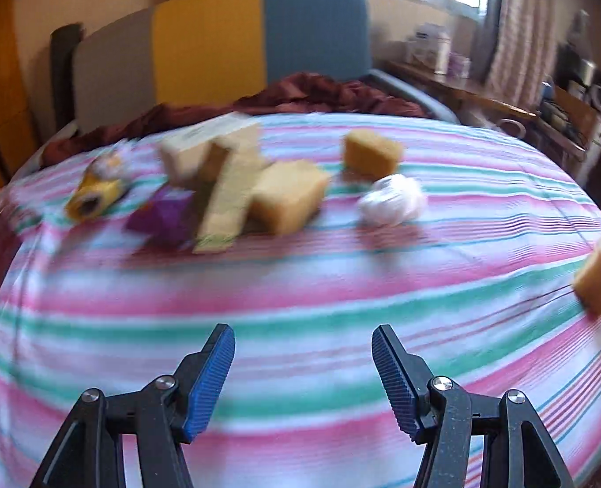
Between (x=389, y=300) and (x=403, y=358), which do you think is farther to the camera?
(x=389, y=300)

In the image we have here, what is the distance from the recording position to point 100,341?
0.13m

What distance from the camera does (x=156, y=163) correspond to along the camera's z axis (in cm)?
29.0

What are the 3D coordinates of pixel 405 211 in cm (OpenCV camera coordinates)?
(7.9, -2.5, 19.4)

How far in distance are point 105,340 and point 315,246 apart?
15.7 centimetres

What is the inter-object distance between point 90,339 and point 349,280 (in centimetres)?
17.6

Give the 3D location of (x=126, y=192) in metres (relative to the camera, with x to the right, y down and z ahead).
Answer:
(-0.186, -0.057, 0.243)

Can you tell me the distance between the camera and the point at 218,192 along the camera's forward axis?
0.16 m

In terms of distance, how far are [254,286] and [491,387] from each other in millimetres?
160

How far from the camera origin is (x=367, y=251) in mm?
191

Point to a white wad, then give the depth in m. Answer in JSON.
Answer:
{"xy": [392, 200], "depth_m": 0.192}

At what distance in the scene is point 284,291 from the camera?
0.540ft

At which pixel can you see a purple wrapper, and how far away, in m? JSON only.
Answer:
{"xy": [163, 217], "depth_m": 0.171}

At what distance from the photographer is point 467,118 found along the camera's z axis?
0.80m

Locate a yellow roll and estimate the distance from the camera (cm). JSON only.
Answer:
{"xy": [94, 195], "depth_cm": 19.1}

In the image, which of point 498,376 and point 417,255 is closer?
point 498,376

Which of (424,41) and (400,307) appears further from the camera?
(424,41)

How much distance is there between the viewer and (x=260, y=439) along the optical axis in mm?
100

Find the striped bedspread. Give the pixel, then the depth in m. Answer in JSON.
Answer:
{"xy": [304, 284], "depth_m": 0.169}

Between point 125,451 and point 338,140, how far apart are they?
1.196ft

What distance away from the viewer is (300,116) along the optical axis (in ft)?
1.29
